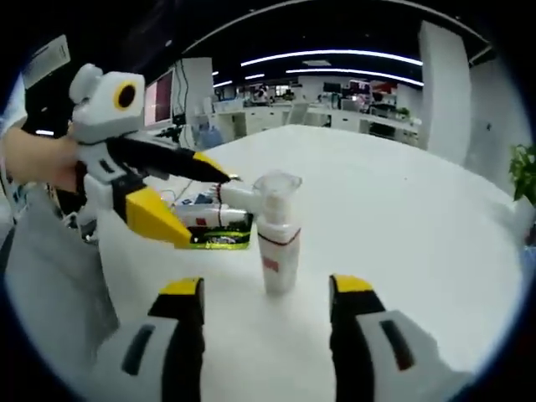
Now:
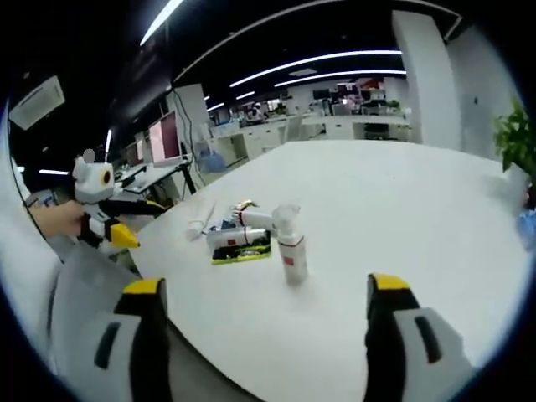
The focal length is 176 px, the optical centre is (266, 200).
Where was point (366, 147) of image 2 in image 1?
[373, 144]
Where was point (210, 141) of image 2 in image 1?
[211, 115]
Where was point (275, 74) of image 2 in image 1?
[288, 60]
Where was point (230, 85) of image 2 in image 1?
[241, 64]
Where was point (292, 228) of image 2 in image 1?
[285, 212]
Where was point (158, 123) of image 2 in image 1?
[154, 84]
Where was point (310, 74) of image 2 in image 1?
[324, 66]
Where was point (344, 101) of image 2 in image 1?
[354, 98]
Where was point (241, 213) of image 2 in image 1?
[220, 186]
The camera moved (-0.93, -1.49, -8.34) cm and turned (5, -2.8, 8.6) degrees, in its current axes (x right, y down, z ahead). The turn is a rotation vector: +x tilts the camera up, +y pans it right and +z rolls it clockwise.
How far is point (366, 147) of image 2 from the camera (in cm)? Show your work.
Match in image 1: (373, 144)
Lens distortion: too large to triangulate
Depth ≈ 77.5 cm
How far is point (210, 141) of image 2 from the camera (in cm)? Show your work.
Match in image 1: (211, 115)
Lens distortion: too large to triangulate
Depth ≈ 362.9 cm
